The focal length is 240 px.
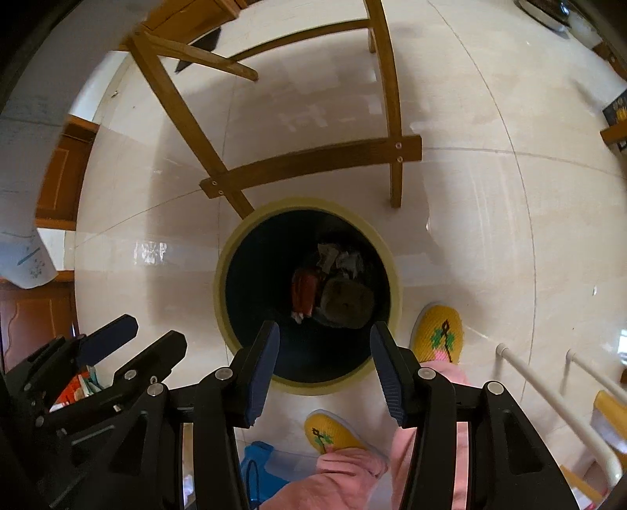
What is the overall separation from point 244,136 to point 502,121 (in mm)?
761

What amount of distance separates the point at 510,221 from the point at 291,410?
2.450 ft

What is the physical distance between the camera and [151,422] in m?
0.047

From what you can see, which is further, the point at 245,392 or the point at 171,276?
the point at 171,276

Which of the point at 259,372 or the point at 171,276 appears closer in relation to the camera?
the point at 259,372

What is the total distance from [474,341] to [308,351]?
0.383 meters

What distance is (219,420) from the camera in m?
0.053

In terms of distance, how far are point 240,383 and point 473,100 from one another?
760 mm

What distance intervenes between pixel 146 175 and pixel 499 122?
4.084 ft

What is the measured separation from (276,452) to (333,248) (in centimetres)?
66.7

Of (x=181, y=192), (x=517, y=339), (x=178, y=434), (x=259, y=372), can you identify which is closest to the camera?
(x=178, y=434)

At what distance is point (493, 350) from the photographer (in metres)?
0.442

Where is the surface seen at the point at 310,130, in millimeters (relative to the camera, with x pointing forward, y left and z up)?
(579, 35, 375)

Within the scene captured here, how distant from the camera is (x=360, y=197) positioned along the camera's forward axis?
0.525 metres

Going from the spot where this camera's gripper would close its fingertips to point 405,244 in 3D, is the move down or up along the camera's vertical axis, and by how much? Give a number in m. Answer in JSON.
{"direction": "up", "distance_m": 0.086}

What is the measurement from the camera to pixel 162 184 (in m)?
0.703

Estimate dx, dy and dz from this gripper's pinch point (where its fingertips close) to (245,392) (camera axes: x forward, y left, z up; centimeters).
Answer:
(-6.0, 2.7, -0.5)

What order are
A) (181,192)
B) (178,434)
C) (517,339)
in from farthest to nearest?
(181,192)
(517,339)
(178,434)

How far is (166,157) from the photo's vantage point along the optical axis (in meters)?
0.703

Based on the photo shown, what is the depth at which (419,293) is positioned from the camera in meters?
0.493

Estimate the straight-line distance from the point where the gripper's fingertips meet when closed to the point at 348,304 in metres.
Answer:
0.387

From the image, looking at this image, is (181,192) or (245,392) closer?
(245,392)

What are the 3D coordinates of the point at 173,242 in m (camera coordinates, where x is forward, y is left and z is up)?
(0.682, 0.500, 0.084)

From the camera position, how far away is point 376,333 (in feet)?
0.364

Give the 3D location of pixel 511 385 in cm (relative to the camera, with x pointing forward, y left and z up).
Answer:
(42.1, -49.2, -30.8)

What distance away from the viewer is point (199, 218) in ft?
2.132

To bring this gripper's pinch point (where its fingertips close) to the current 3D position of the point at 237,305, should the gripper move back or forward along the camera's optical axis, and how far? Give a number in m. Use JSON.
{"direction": "forward", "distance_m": 0.224}
